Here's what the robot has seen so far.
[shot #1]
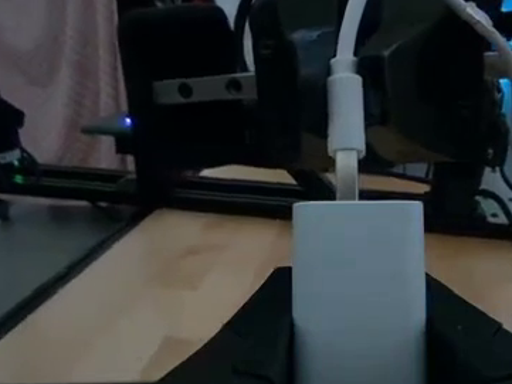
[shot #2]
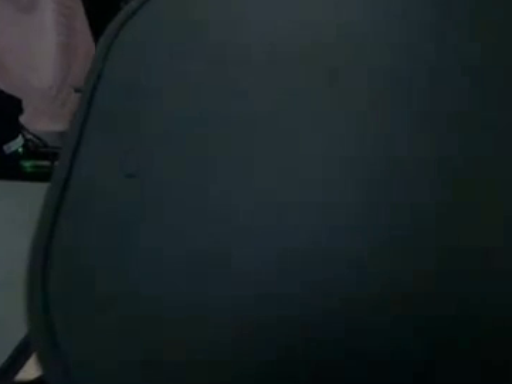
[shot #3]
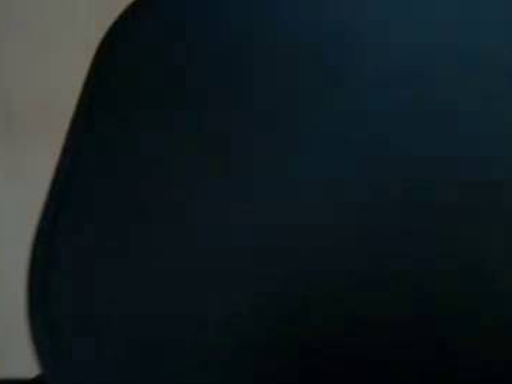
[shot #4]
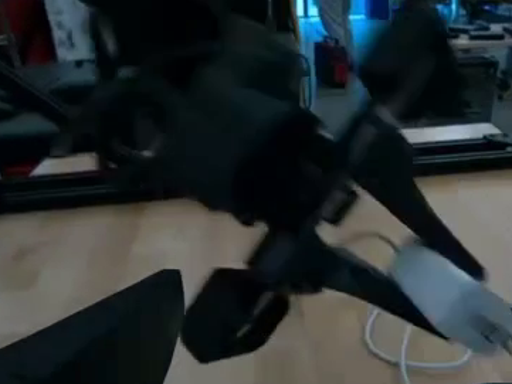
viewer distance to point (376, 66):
20cm
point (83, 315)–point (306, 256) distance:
13cm
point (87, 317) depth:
8cm
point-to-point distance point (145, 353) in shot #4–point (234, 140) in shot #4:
10cm
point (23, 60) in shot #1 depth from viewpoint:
228cm
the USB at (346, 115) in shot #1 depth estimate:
9cm
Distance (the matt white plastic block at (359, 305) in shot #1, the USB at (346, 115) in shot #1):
4cm
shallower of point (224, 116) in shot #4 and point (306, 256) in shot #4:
point (224, 116) in shot #4
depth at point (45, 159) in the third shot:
19cm
